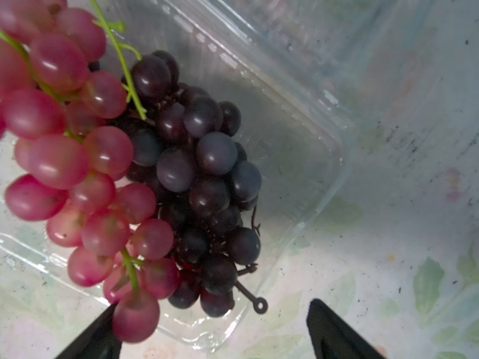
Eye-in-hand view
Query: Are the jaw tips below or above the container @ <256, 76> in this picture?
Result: below
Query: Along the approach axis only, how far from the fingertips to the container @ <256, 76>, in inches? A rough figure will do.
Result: 4 inches
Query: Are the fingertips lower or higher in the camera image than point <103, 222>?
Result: lower
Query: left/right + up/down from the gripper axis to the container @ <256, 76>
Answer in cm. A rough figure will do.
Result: 3 centimeters right, then 9 centimeters up
